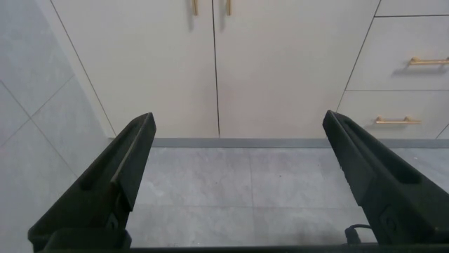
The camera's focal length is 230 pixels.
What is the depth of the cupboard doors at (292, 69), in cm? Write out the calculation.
Real span ≈ 40.5 cm
Edges: (217, 69), (351, 69)
Span in the image = 351 − 217 = 134 px
Depth = focal length × real span / span in the image = 230 × 40.5 / 134 = 69.5 cm
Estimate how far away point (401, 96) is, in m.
0.752
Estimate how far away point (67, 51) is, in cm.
66.4
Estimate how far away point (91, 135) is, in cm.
80.8
